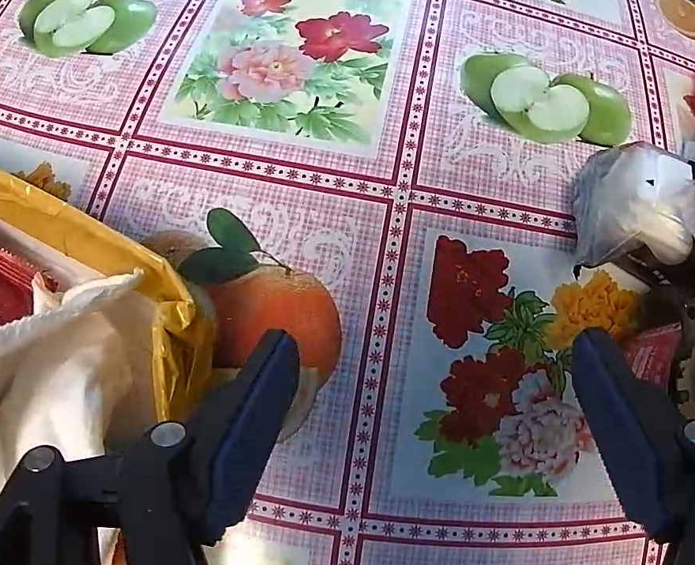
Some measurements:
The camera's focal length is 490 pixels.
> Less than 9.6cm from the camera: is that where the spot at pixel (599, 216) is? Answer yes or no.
no
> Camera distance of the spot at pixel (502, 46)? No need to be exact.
21cm
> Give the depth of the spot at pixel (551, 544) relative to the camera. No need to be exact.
15cm
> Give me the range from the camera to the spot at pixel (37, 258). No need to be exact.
16cm
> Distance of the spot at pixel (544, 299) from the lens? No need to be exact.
18cm
